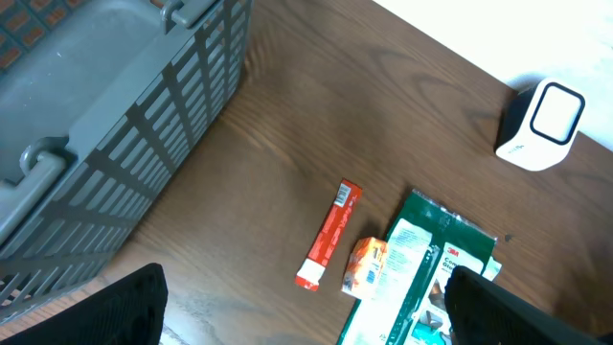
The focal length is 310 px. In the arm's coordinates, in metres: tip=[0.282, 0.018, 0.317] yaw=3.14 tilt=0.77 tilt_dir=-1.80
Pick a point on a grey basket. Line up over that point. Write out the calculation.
Grey basket: at (132, 132)
Going straight down, the gripper lands at: (253, 268)
Offset right in the image ~ -0.100 m
Offset up in the image ~ 0.094 m
Image right, in the arm's axes = (cos(yaw), sin(yaw)) = (cos(3.14), sin(3.14)) = (-1.000, 0.002)
Image up, in the arm's axes = (-sin(yaw), cos(yaw)) = (-0.002, -1.000)
Move = offset right * image right + offset up * image up = -0.100 * (-1.000, 0.002) + 0.094 * (-0.002, -1.000) = (0.100, -0.094) m
New position = tip + move = (0.282, 0.018) + (0.100, -0.094) = (0.382, -0.076) m
Length of the move = sqrt(0.100**2 + (-0.094)**2) = 0.137 m
Lined up already (within 0.02 m)? 0.137 >= 0.02, so no
